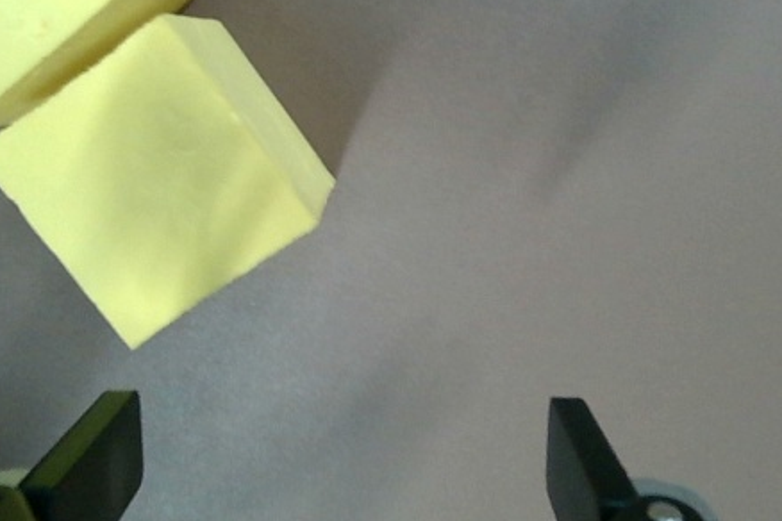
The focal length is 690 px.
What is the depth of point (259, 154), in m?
0.169
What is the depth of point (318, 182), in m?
0.202
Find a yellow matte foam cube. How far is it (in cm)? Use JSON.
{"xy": [163, 173], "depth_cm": 16.9}
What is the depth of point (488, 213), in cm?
23.4
